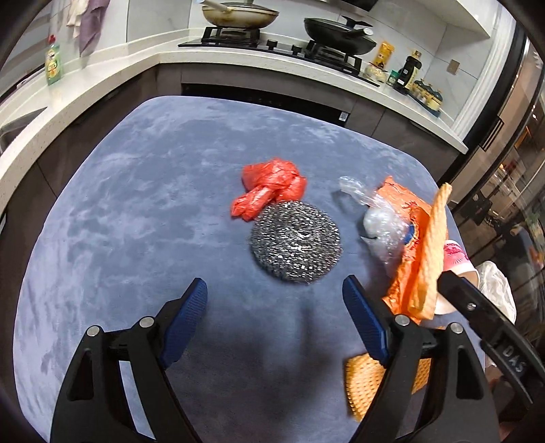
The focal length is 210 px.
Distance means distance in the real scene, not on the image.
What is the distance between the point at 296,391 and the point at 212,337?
8.0 centimetres

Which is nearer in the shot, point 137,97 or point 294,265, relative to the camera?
point 294,265

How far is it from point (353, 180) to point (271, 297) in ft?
0.54

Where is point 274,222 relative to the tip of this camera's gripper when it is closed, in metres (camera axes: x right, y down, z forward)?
(0.001, -0.034, 0.045)

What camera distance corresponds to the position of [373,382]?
124mm

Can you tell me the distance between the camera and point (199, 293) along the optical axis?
103mm

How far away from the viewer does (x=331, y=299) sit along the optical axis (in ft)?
0.59

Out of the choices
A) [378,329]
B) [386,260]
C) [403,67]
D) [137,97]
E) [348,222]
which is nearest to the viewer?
[378,329]

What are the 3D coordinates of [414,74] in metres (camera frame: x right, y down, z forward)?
(0.674, -0.703, 0.643)

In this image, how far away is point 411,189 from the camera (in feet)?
1.09

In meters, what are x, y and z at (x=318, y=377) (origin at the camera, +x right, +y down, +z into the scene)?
(0.038, 0.129, 0.135)

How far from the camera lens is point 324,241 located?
17.4 cm

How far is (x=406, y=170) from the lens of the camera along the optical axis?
14.67 inches

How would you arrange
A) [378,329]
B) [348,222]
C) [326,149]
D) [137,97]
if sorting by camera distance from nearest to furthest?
[378,329] → [348,222] → [326,149] → [137,97]

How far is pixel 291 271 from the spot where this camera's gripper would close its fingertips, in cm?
3.5

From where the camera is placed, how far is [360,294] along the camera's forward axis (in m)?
0.09

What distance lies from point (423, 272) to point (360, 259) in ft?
0.27

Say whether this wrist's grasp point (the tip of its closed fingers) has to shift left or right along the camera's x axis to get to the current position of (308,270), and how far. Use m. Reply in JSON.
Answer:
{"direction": "right", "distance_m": 0.028}

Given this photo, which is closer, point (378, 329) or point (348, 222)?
point (378, 329)

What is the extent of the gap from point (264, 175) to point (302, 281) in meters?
0.11

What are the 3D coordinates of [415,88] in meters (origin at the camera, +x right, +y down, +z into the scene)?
(0.803, -0.749, 0.804)

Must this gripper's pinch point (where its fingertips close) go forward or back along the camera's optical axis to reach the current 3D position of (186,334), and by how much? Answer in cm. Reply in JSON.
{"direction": "back", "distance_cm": 5.0}

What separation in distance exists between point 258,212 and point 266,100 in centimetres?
56.2

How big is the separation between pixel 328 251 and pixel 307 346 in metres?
0.08

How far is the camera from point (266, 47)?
0.57 m

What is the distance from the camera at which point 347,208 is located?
0.26 meters

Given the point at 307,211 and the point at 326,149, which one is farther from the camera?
the point at 326,149
